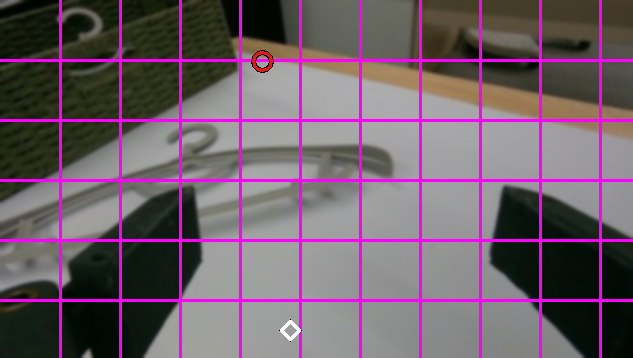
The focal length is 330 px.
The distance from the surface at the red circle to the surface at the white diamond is 468 mm.
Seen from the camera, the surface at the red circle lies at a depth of 565 mm.
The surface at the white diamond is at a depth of 222 mm.
